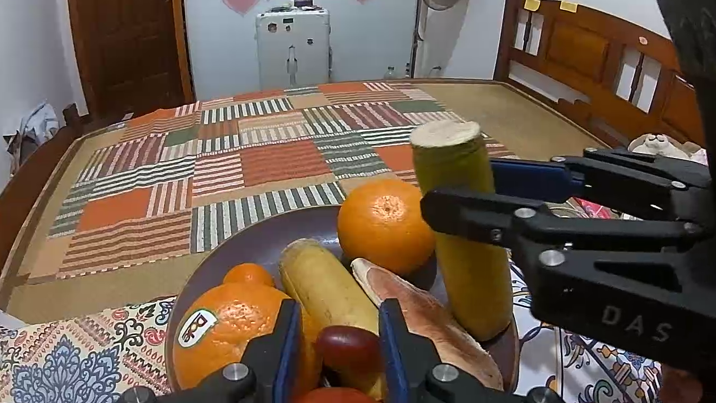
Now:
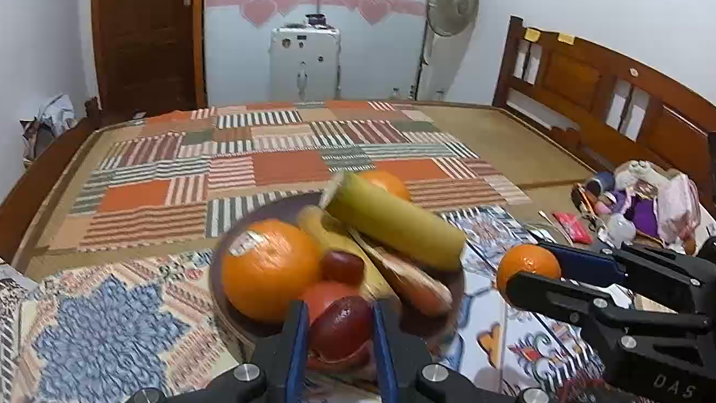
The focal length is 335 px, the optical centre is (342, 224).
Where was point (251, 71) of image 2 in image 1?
[238, 60]
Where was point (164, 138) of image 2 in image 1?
[146, 141]
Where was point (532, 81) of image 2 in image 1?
[534, 53]
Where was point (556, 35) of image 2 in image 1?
[558, 3]
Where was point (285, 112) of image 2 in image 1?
[274, 101]
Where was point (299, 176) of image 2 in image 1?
[293, 172]
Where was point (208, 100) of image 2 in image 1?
[196, 93]
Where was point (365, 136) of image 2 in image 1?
[363, 120]
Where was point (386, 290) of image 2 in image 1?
hidden
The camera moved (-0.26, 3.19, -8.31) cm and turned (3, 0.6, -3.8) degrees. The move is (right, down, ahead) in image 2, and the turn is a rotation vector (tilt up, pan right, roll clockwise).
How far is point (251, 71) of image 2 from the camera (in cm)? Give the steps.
In image 1: (238, 60)
Lens distortion: too large to triangulate
Depth ≈ 186.0 cm
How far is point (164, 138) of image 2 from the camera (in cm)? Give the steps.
In image 1: (146, 141)
Lens distortion: too large to triangulate
Depth ≈ 92.5 cm
